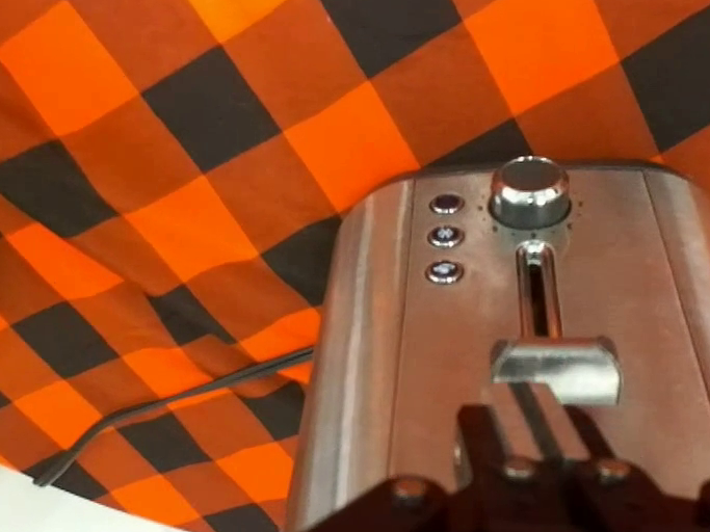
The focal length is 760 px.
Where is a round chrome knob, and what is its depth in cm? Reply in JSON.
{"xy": [528, 185], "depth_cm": 25.2}
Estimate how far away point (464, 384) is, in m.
0.212
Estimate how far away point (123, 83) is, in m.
0.300
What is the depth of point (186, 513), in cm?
48.5
